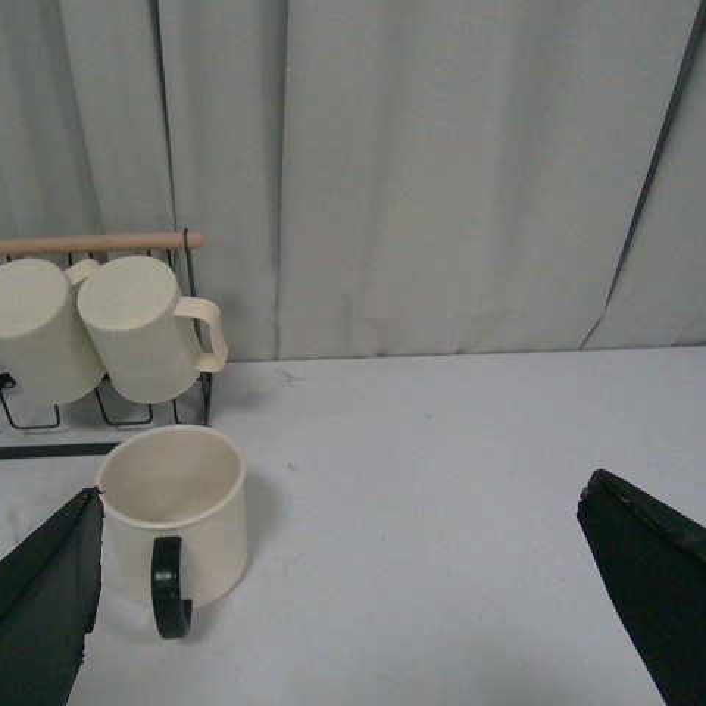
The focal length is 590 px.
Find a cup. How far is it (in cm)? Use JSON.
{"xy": [171, 484], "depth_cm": 43.6}
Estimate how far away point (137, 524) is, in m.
0.334
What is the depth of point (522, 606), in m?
0.377
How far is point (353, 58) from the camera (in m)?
0.456
